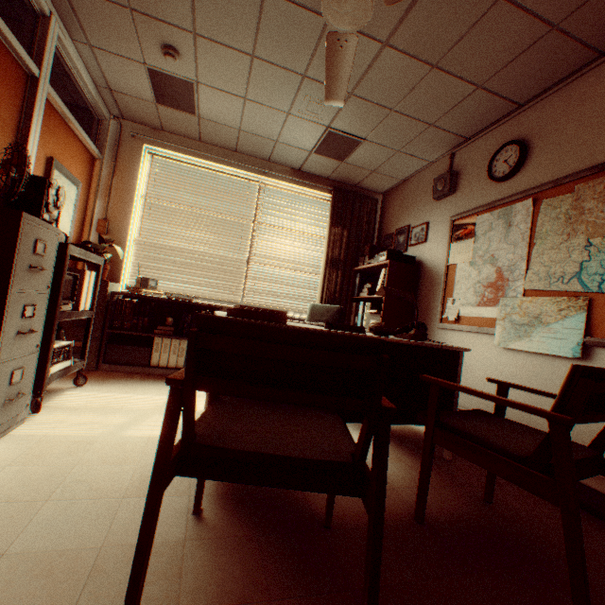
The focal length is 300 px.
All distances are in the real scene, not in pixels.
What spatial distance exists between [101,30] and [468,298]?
4.66 m

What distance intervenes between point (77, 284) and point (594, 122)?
4.75 m

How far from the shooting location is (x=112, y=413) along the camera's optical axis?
2637mm

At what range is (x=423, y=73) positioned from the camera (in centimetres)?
290

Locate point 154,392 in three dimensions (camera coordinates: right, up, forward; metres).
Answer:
(-1.64, -1.00, 3.35)

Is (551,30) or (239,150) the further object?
(239,150)

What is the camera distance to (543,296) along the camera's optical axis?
2674mm

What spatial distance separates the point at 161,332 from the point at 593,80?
524cm

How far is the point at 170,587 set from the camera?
3.74ft

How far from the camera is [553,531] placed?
1.84 m

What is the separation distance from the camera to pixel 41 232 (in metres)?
2.06

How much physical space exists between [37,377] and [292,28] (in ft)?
11.8

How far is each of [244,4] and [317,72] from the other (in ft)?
2.84

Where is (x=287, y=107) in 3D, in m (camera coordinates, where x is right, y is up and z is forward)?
(-0.18, 2.36, 3.66)

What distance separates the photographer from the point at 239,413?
1.38 meters

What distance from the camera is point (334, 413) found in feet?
5.21

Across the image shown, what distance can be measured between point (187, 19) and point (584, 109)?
3.54 meters

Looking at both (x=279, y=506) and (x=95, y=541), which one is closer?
(x=95, y=541)

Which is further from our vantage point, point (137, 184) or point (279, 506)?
point (137, 184)

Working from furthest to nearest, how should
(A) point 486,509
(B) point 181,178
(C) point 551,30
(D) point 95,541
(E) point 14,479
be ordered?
(B) point 181,178 → (C) point 551,30 → (A) point 486,509 → (E) point 14,479 → (D) point 95,541

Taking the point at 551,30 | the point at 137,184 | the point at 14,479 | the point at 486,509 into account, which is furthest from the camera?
the point at 137,184

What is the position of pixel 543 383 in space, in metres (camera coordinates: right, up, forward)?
(2.05, -0.69, 2.58)

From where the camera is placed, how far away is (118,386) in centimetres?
340
